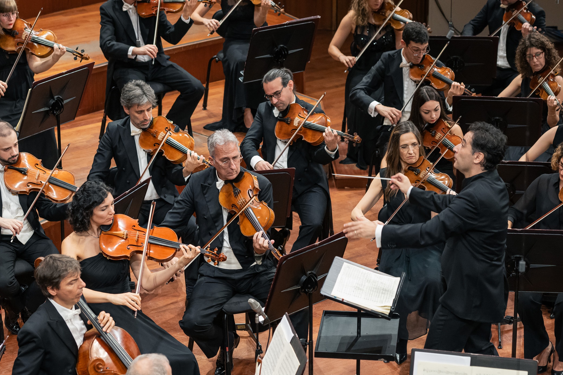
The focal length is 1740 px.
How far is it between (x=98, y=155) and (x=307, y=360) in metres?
2.26

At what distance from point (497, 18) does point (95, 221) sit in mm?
6004

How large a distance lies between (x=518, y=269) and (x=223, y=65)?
17.9 feet

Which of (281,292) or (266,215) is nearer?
(281,292)

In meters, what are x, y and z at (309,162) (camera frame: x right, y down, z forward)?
(0.17, -0.15, 10.32)

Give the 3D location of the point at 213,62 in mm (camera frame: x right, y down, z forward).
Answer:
(-595, -1101, 15372)

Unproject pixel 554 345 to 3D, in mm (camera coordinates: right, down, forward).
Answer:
(1425, 823, 9070)

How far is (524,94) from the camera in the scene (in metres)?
11.8

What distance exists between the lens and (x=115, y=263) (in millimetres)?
7875

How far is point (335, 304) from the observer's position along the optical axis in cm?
1007

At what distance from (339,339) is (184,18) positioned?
16.6 ft

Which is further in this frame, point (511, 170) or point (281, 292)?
point (511, 170)

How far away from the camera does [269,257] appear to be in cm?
887

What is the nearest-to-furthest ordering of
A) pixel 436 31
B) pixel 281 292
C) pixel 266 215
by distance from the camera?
pixel 281 292 < pixel 266 215 < pixel 436 31

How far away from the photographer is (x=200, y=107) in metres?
14.5

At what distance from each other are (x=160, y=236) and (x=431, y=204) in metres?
1.28

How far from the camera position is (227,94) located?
517 inches

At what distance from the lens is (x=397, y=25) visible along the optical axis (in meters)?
12.3

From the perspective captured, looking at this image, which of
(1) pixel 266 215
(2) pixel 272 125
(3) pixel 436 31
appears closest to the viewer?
(1) pixel 266 215

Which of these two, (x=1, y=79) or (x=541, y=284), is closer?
(x=541, y=284)

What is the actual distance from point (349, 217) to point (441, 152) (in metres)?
1.53

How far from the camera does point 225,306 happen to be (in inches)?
331

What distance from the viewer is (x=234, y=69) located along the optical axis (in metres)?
12.8
